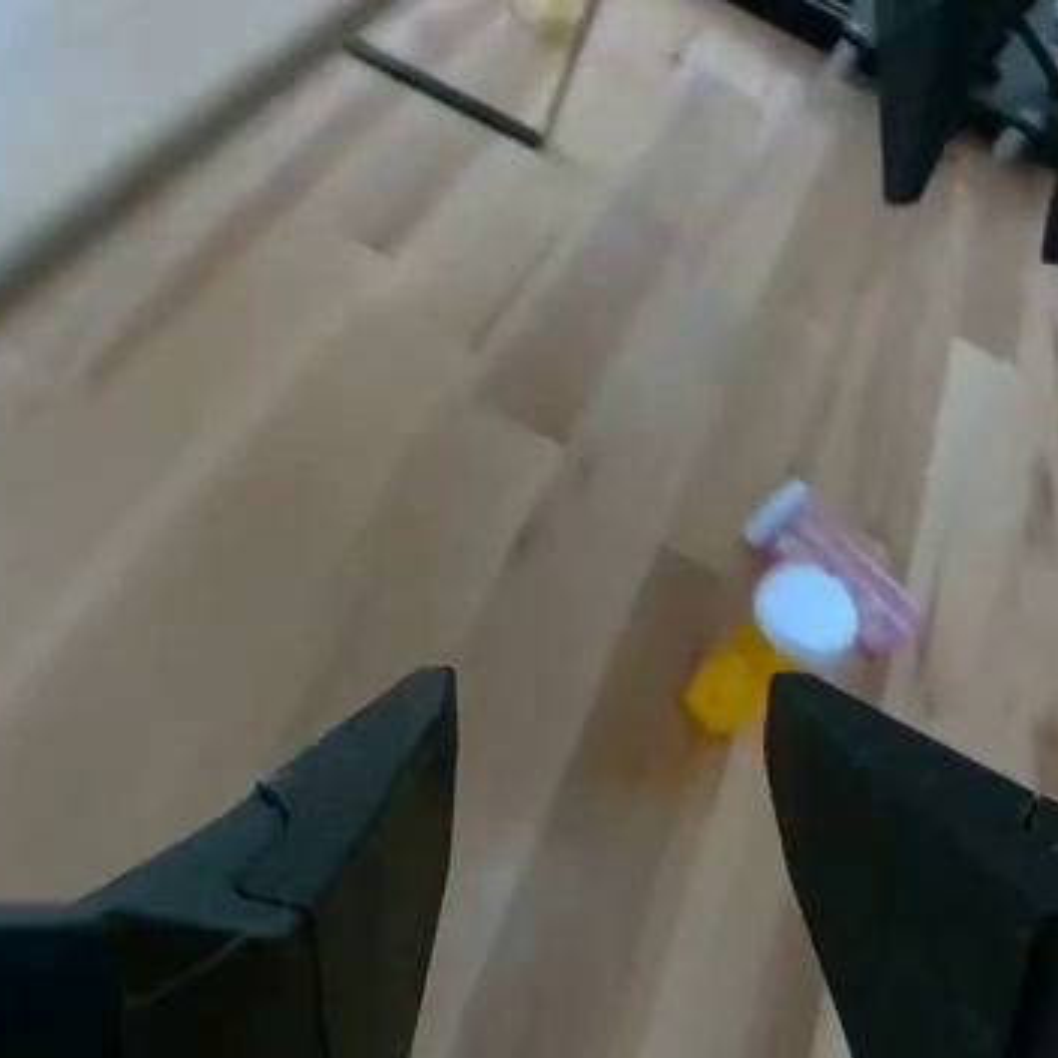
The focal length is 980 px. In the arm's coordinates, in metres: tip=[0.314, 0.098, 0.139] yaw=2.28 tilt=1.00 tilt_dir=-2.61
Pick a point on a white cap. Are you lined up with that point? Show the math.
White cap: pixel (807, 605)
Spot straight below the gripper: (408, 1001)
Offset right in the image ≈ 0.086 m
Offset up in the image ≈ 0.088 m
Image right, in the arm's axes = (cos(yaw), sin(yaw)) = (cos(2.28), sin(2.28)) = (-0.651, 0.759)
Image up, in the arm's axes = (-sin(yaw), cos(yaw)) = (-0.759, -0.651)
Move = offset right * image right + offset up * image up = 0.086 * (-0.651, 0.759) + 0.088 * (-0.759, -0.651) = (-0.123, 0.008) m
Goal = tip + move = (0.314, 0.098) + (-0.123, 0.008) = (0.191, 0.106) m
Length of the move = sqrt((-0.123)^2 + 0.008^2) = 0.123 m
Lined up (within 0.02 m)? 0.123 >= 0.02, so no
